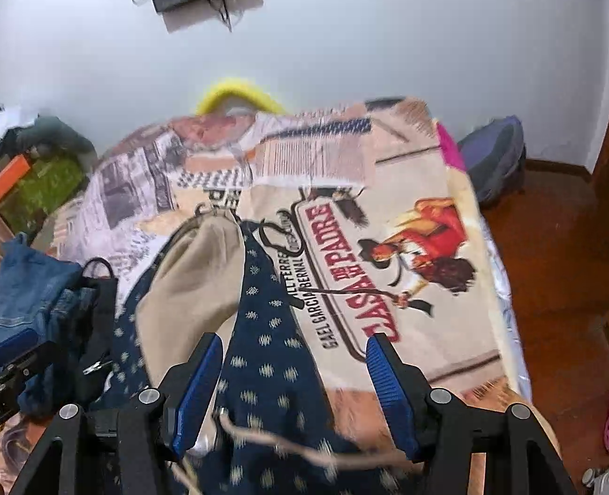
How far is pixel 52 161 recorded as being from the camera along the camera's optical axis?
104.2 cm

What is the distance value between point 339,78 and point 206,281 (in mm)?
1130

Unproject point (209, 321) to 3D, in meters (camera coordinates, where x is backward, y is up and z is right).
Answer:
(-0.223, -0.060, -0.078)

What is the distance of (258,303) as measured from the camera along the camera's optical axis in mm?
252

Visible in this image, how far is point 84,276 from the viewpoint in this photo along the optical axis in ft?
1.234

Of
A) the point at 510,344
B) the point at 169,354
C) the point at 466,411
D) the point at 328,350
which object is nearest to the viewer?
the point at 466,411

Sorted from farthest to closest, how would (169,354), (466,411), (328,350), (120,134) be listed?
(120,134)
(328,350)
(169,354)
(466,411)

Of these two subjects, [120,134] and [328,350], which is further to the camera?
[120,134]

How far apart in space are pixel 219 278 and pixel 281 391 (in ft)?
0.408

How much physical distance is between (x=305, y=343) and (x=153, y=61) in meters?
1.340

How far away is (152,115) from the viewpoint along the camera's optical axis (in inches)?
45.48

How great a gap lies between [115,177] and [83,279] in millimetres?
220

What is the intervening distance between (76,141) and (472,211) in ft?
5.586

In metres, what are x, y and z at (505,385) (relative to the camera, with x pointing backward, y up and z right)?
(-0.204, -0.126, 0.194)

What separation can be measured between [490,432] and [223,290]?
23.6cm

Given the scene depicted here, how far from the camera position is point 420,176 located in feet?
1.427

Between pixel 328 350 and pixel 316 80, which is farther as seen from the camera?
pixel 316 80

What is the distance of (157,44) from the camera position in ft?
2.945

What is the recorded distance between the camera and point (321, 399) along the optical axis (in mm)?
169

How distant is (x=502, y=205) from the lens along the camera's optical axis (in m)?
1.084

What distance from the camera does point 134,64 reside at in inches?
37.30

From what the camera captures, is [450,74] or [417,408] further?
[450,74]

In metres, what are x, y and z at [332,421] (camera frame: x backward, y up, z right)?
(-0.166, -0.114, 0.020)
